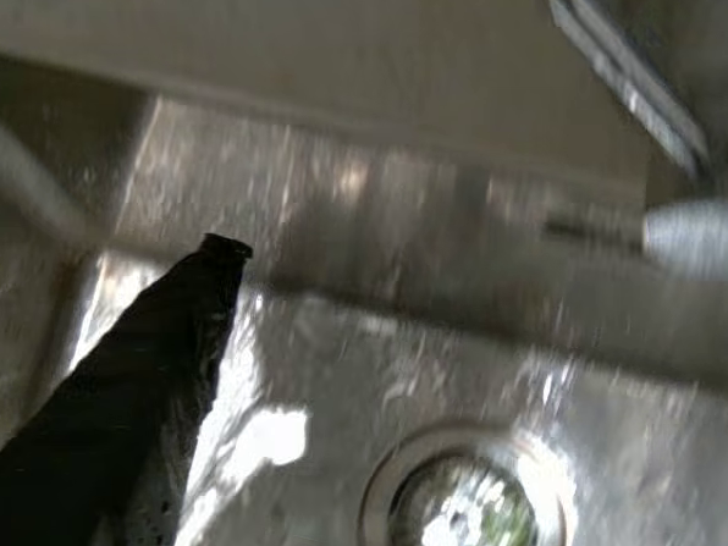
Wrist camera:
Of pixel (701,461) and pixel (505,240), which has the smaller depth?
pixel (505,240)
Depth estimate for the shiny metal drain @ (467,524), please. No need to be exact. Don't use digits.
seventeen inches
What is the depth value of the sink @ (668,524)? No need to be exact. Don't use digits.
seventeen inches
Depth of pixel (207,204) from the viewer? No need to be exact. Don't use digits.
fourteen inches
